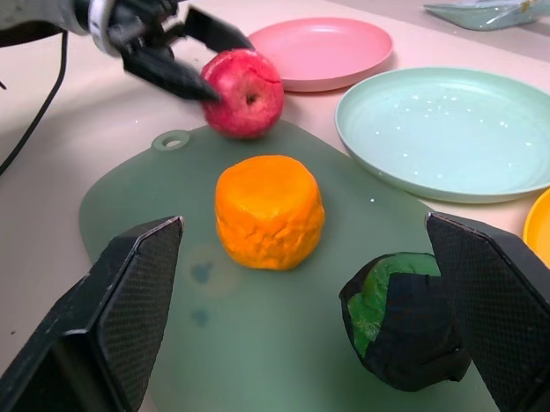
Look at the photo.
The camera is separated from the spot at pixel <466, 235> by 8.0 cm.
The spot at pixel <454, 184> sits 26.1 cm from the camera.
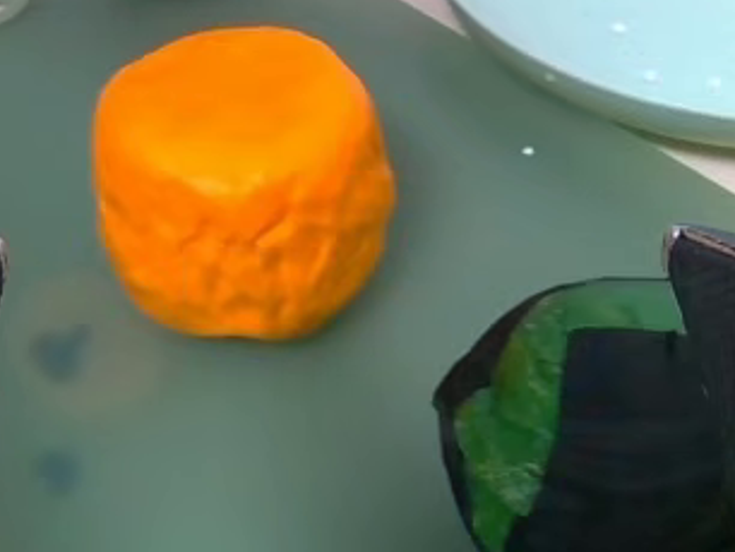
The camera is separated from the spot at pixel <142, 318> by 22.8 cm.
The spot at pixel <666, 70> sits 28.1 cm from the camera.
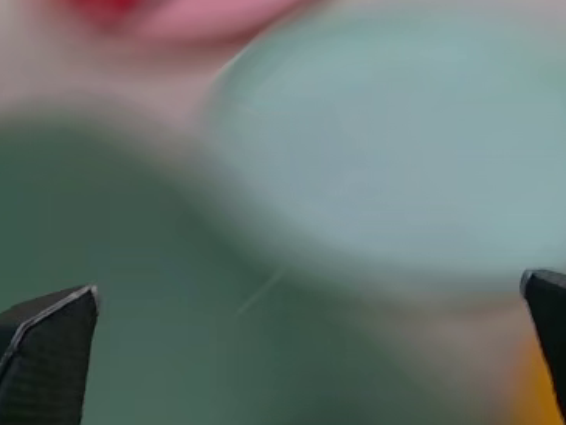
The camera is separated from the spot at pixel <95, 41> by 36.8 cm.
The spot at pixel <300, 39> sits 34.2 cm from the camera.
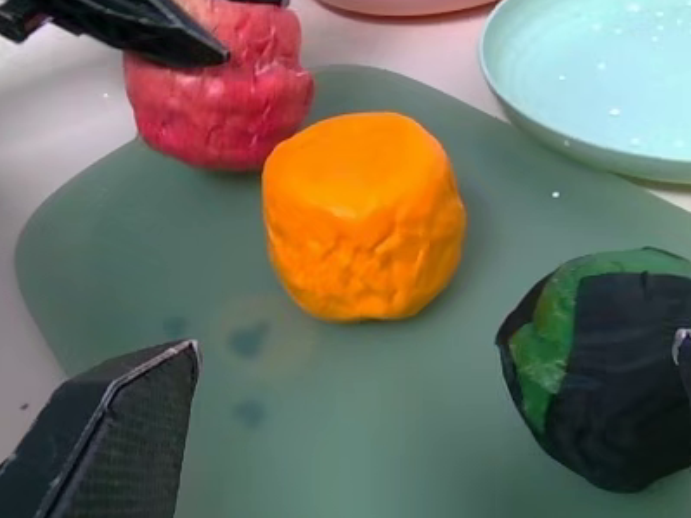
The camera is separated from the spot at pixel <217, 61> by 26.8 cm.
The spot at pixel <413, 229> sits 20.9 cm from the camera.
